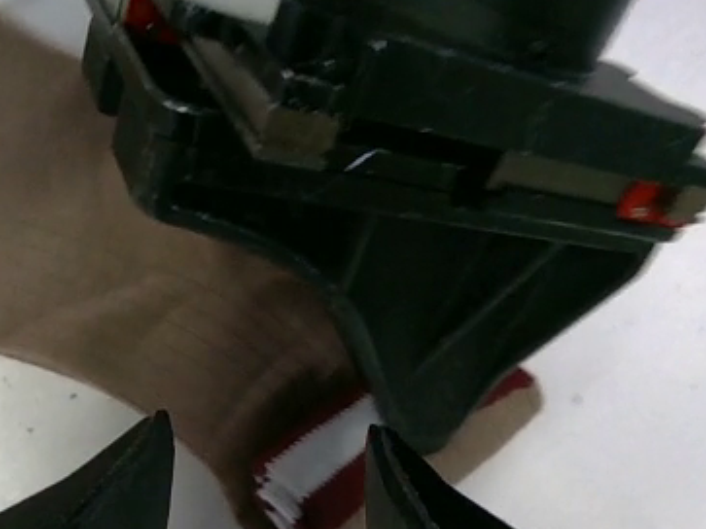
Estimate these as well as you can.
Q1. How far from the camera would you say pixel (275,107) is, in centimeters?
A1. 8.5 centimeters

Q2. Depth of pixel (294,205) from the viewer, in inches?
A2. 4.4 inches

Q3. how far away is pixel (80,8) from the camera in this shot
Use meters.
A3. 0.200 meters

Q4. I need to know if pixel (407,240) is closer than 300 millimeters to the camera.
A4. yes

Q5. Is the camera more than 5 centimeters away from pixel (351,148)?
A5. yes

